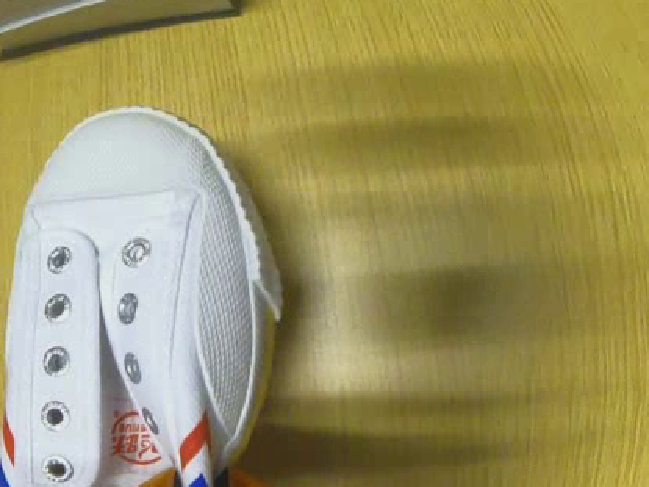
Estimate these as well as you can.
Quick check: how far is the white shoe at <124, 317> from the bench at <595, 317>? No need to be exact. Write numbers in words.
twenty centimetres
Which is nearer in depth, the white shoe at <124, 317> or the wooden table at <565, 158>?
the white shoe
Looking at this photo, is the surface at <268, 24> farther from the camera than the bench at <595, 317>?
yes
Tell me how far into the scene the surface at <71, 285> sits, measured from the camera. No need to be exact. Write numbers in words.
thirteen centimetres
How much distance separates the camera from the surface at <410, 44>? No need to be exact. Write numbers in words.
twenty-five centimetres
Is it the surface at <620, 318> or the surface at <185, 104> that's closer to the camera?
the surface at <620, 318>
Where along the depth axis is the surface at <546, 157>, counting from the camera? No need to be exact. Write numbers in words.
twenty-three centimetres
